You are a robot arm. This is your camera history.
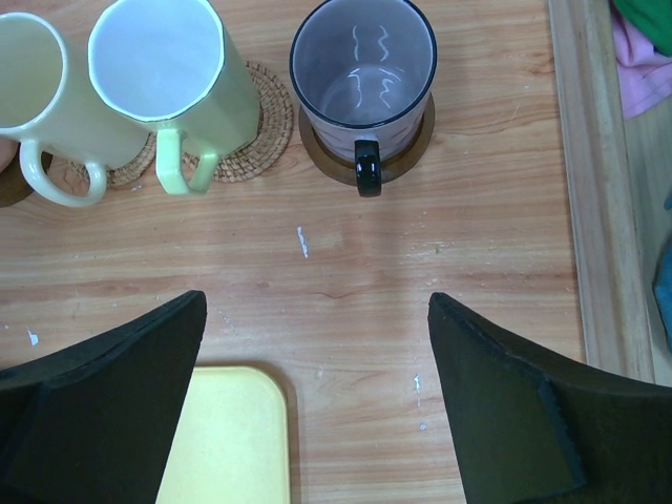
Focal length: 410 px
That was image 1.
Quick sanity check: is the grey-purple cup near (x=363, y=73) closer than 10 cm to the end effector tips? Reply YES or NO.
NO.
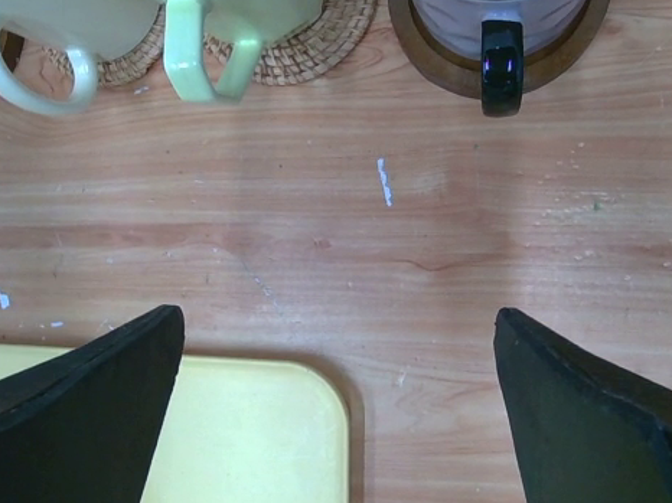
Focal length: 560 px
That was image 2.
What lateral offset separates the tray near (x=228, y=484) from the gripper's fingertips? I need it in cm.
Left by 6.9 cm.
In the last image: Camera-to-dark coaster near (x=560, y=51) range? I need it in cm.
~27.1 cm.
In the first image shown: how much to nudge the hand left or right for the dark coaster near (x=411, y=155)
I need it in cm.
Right by 6.9 cm.
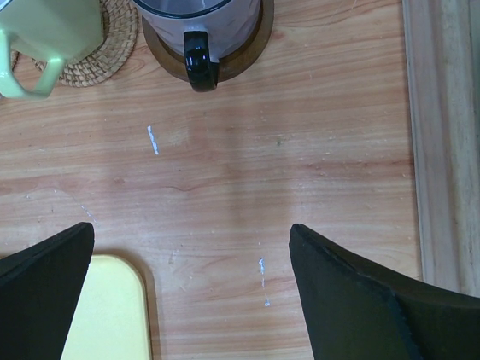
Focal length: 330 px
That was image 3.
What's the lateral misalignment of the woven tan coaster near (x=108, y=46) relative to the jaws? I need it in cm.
Left by 7.7 cm.
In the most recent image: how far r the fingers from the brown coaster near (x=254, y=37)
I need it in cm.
~18.7 cm.
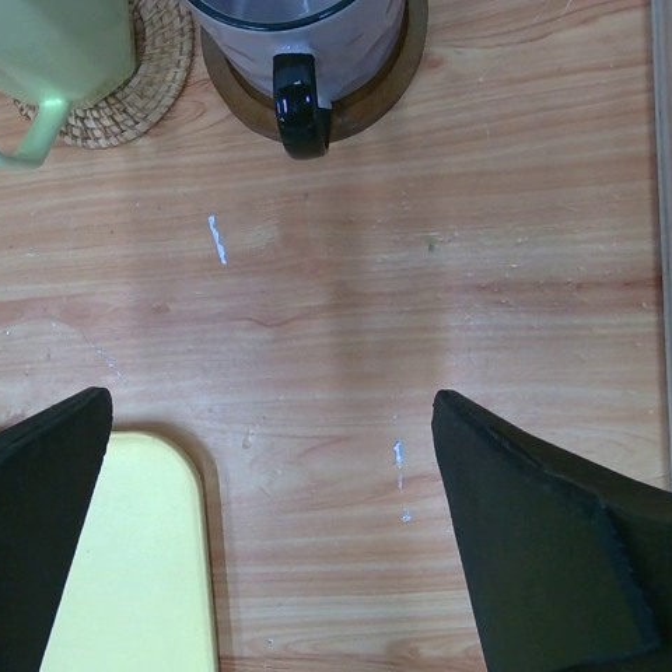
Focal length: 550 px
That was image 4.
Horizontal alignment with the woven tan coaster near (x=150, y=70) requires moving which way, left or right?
Left.
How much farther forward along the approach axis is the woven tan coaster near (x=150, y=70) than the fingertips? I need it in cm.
~20.0 cm.
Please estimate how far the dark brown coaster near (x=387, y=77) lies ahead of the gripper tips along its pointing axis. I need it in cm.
~17.2 cm.
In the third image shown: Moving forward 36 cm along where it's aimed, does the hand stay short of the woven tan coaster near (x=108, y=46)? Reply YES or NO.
NO.
